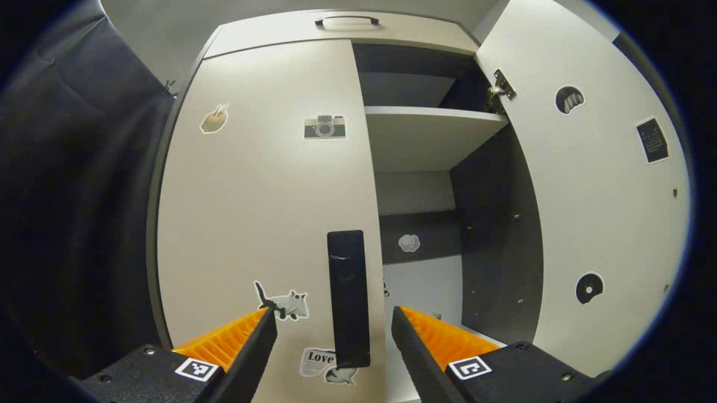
As far as I can tell, the shelf at pixel [428, 137] is 347 millimetres from the camera.
The distance separating the point at [309, 109] and the shelf at pixel [428, 137] is roughly 198 millimetres.
Checking the point at [309, 109] against the point at [383, 102], the one with less depth is the point at [309, 109].
The depth of the point at [347, 22] is 295 millimetres.
The photo places the point at [510, 97] at a depth of 281 millimetres.
The camera sees the point at [460, 292] at a depth of 516 millimetres.
Between the point at [396, 299] and the point at [305, 47], the nearer to the camera turns out to be the point at [305, 47].
Going straight from the point at [347, 22] to the point at [460, 292] covers 685 millimetres.
